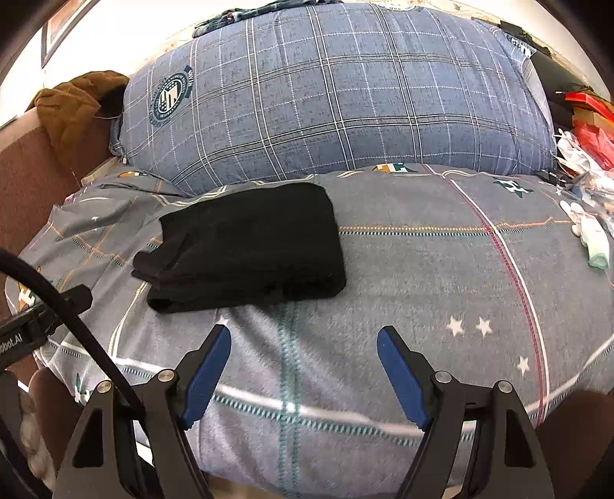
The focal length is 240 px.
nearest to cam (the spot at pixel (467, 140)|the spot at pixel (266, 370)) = the spot at pixel (266, 370)
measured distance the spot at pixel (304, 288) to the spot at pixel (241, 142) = 0.408 m
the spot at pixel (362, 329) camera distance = 0.179 m
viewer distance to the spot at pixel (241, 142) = 0.456 m
